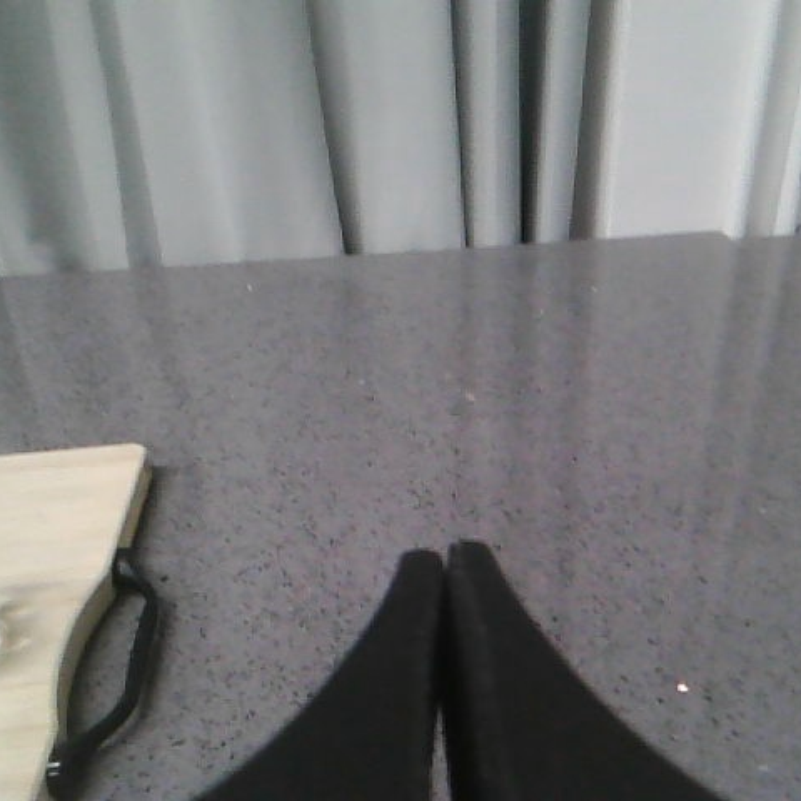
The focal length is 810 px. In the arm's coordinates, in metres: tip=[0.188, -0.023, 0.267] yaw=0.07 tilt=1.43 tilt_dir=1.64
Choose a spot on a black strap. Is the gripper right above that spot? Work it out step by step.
Black strap: pixel (70, 758)
Going straight down, the gripper lands: below the picture
Error right in the picture ≈ -0.126 m
Error up in the picture ≈ 0.090 m
Picture right, in the arm's axes = (cos(yaw), sin(yaw)) = (cos(0.07), sin(0.07)) = (0.998, 0.070)
Picture up, in the arm's axes = (-sin(yaw), cos(yaw)) = (-0.070, 0.998)
Move = error right * picture right + error up * picture up = -0.126 * (0.998, 0.070) + 0.090 * (-0.070, 0.998) = (-0.132, 0.081) m
Target = tip + move = (0.188, -0.023) + (-0.132, 0.081) = (0.056, 0.058) m
Distance to move = sqrt((-0.132)^2 + 0.081^2) = 0.155 m
Lined up (within 0.02 m)? 0.155 >= 0.02, so no
